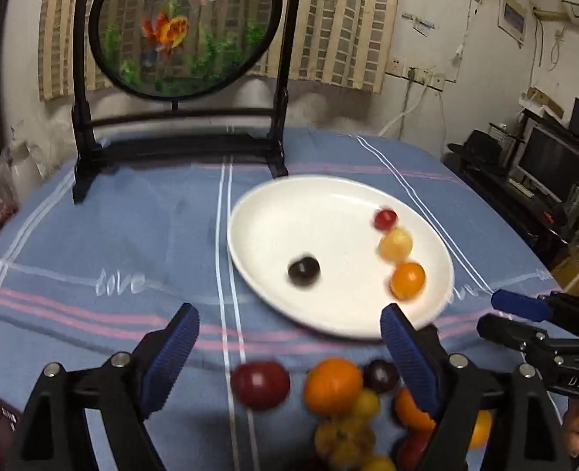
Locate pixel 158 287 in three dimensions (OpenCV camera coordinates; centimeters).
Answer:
(-12.2, 4.9, 22.6)

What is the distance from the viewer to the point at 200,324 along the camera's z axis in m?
0.209

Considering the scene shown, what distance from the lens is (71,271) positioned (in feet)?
0.726

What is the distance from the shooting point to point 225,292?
242mm

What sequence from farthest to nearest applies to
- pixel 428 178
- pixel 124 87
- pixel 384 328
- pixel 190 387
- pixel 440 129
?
1. pixel 440 129
2. pixel 428 178
3. pixel 124 87
4. pixel 190 387
5. pixel 384 328

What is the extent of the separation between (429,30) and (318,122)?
719 millimetres

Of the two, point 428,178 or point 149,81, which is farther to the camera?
point 428,178

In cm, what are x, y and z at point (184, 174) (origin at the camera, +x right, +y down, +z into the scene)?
(-17.1, -9.8, 40.5)

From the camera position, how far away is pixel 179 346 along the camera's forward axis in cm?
9.0

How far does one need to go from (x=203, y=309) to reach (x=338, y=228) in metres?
0.191

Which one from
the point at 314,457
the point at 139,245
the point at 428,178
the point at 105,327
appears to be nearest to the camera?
the point at 314,457

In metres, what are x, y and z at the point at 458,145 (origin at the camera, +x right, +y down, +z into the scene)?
(0.847, -0.449, 1.092)

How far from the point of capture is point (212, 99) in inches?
36.86

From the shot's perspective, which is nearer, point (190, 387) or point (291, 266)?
point (190, 387)

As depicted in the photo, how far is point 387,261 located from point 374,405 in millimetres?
175

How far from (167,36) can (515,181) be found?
133.6 cm

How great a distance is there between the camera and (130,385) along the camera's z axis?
0.062 metres

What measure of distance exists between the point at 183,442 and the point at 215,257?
18.3cm

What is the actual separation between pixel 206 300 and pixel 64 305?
152 millimetres

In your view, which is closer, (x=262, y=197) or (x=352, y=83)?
(x=262, y=197)

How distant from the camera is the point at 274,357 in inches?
7.82

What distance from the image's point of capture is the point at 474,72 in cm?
93.7

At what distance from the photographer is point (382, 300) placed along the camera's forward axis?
0.253 metres
